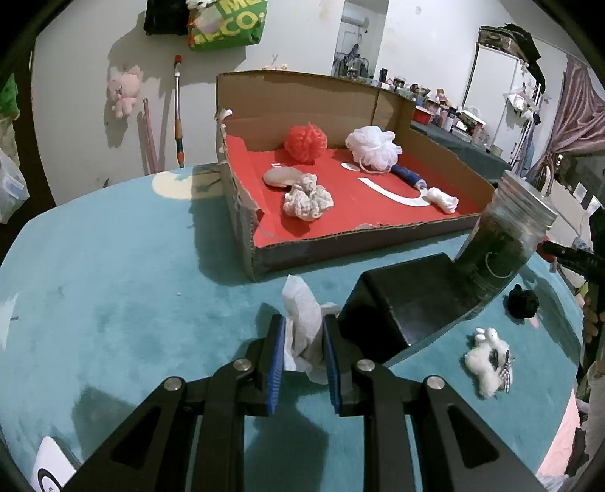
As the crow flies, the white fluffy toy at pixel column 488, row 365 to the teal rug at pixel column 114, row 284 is 308 mm.
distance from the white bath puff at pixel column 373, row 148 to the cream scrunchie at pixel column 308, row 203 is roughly 197 mm
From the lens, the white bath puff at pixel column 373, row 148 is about 309 mm away.
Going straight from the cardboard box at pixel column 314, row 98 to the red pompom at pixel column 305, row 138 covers 95 mm.
